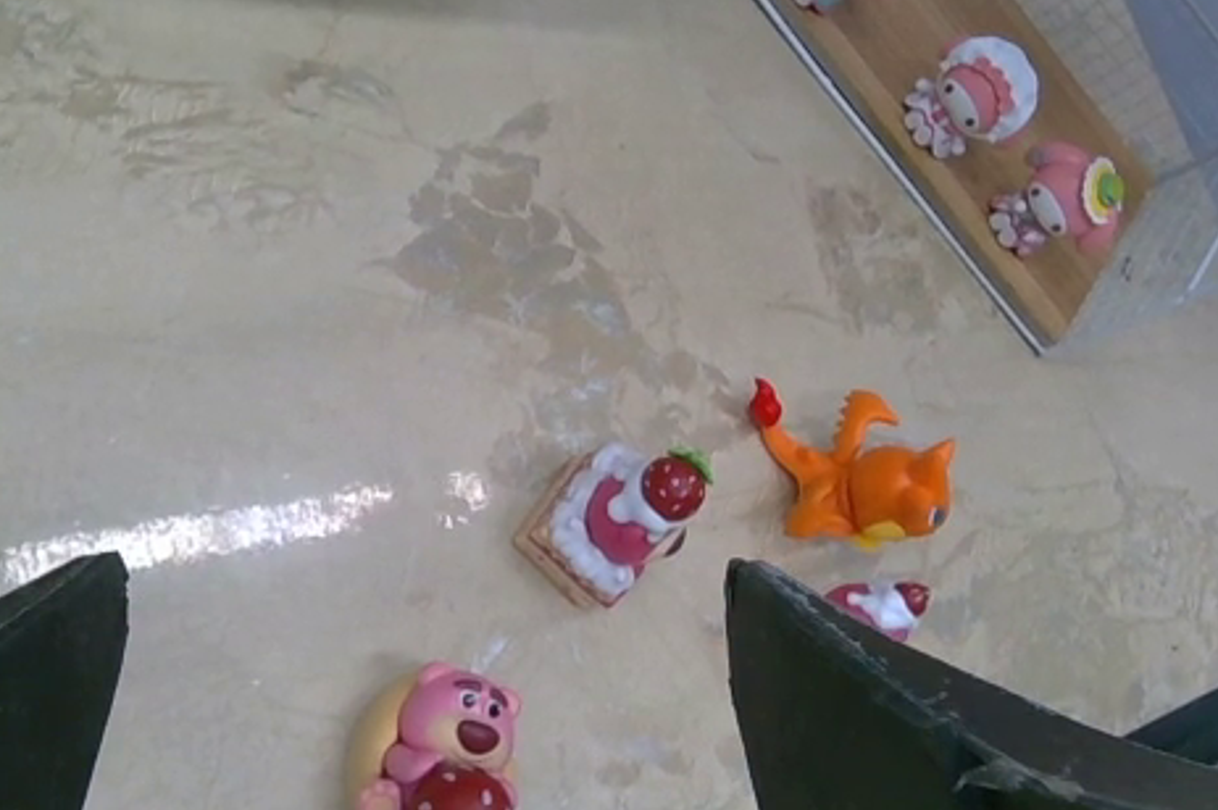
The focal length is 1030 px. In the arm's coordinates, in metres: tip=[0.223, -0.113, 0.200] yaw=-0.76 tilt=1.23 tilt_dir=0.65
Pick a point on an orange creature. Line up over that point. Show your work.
Orange creature: pixel (872, 498)
Where the gripper would land: (180, 687)
Gap right in the image: about 0.252 m
Gap up in the image: about 0.080 m
Image right, in the arm's axes = (cos(yaw), sin(yaw)) = (cos(-0.76), sin(-0.76)) = (0.725, -0.689)
Image up, in the arm's axes = (-sin(yaw), cos(yaw)) = (0.689, 0.725)
Move = gap right * image right + gap up * image up = 0.252 * (0.725, -0.689) + 0.080 * (0.689, 0.725) = (0.238, -0.116) m
Target = tip + move = (0.223, -0.113) + (0.238, -0.116) = (0.461, -0.229) m
Length of the move = sqrt(0.238^2 + (-0.116)^2) = 0.265 m
Lined up before moving (within 0.02 m)? 0.265 >= 0.02, so no
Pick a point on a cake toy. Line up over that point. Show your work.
Cake toy: pixel (614, 511)
Where the gripper would land: (180, 687)
Gap right in the image: about 0.127 m
Gap up in the image: about 0.058 m
Image right, in the arm's axes = (cos(yaw), sin(yaw)) = (cos(-0.76), sin(-0.76)) = (0.725, -0.689)
Image up, in the arm's axes = (-sin(yaw), cos(yaw)) = (0.689, 0.725)
Move = gap right * image right + gap up * image up = 0.127 * (0.725, -0.689) + 0.058 * (0.689, 0.725) = (0.132, -0.045) m
Target = tip + move = (0.223, -0.113) + (0.132, -0.045) = (0.355, -0.158) m
Length of the move = sqrt(0.132^2 + (-0.045)^2) = 0.139 m
Lined up before moving (within 0.02 m)? 0.139 >= 0.02, so no
